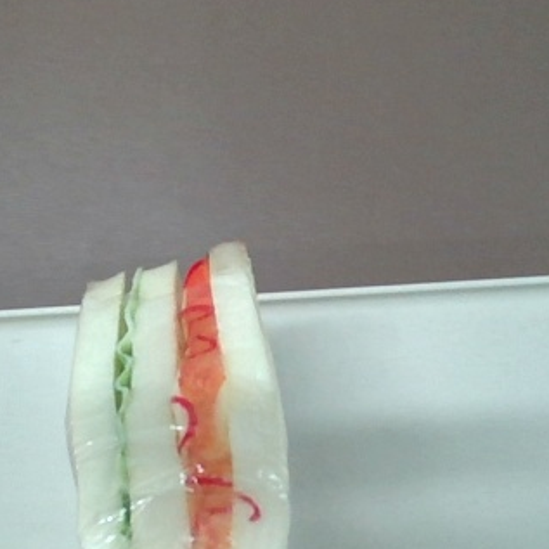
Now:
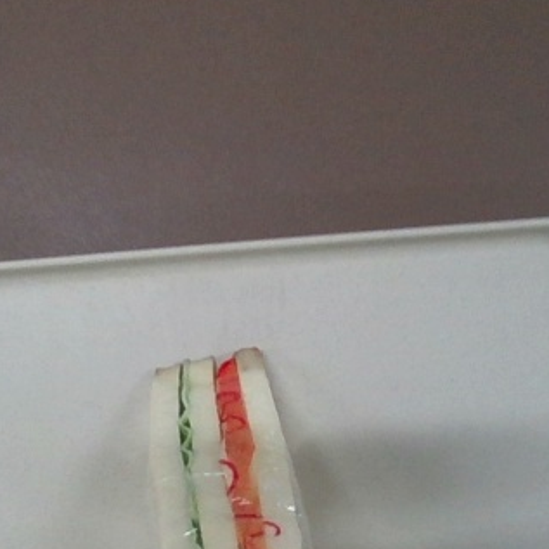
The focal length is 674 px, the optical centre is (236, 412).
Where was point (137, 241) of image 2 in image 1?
[264, 282]
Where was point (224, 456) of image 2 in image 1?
moved
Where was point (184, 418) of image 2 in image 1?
moved
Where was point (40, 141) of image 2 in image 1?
[178, 189]
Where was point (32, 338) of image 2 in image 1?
hidden
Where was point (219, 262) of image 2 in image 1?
[338, 303]
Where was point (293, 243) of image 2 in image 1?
[408, 288]
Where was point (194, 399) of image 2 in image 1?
moved
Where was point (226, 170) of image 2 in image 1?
[347, 219]
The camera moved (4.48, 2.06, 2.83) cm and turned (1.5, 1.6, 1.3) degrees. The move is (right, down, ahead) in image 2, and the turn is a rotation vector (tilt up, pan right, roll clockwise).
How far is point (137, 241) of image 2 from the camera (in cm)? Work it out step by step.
In image 1: (264, 282)
Lens distortion: small
Corrected for the turn = (264, 282) rotated by (-1.5, -1.6, -1.3) degrees = (242, 300)
Disparity in x = 242 - 137 = 105 px
Pixels from centre = 242 - 236 = 6 px
Depth = (focal length * move right - pixels from centre * move ahead) / disparity = (674 * 4.48 - 6 * 2.83) / 105 = (3019.52 - 16.98) / 105 = 3002.54 / 105 = 28.6 cm
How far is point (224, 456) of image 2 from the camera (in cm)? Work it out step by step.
In image 1: it moved, so can't triangulate
Estimated depth: about 24.2 cm
